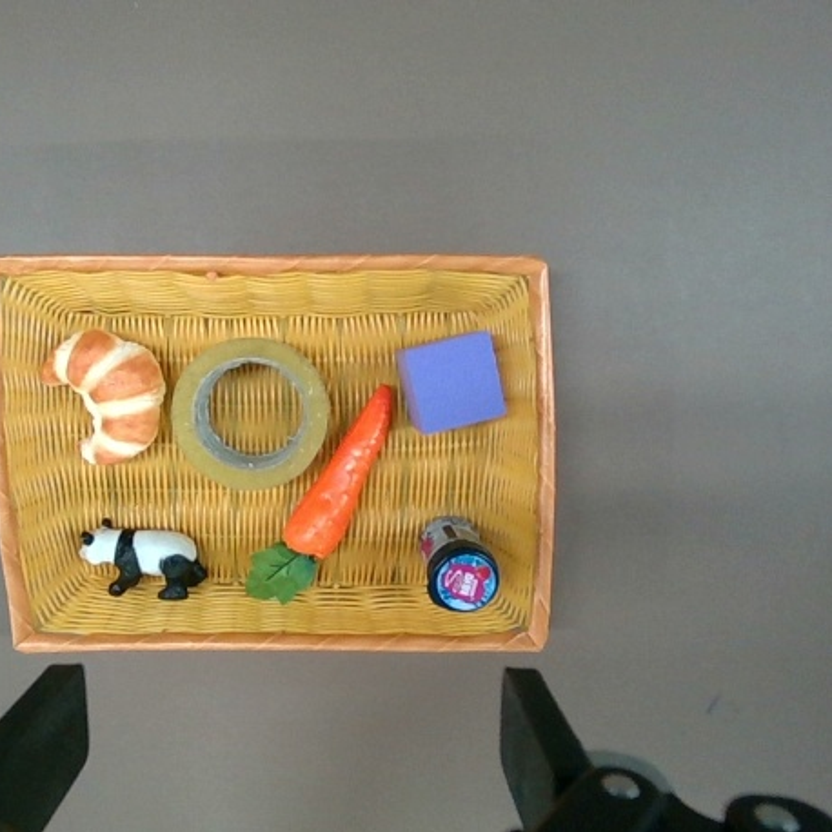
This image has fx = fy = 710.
As a shutter curtain closes across the frame starting from the right, which is hidden last, the croissant or the tape? The croissant.
When sorting by increasing size, is it an error if the tape comes earlier than the basket at pixel column 342, row 309? No.
If the basket at pixel column 342, row 309 were laid flat and centered on top of the tape, would it overhang the edges? Yes.
If you rotated the image a half turn, which side of the croissant would the tape be on, left or right? Left.
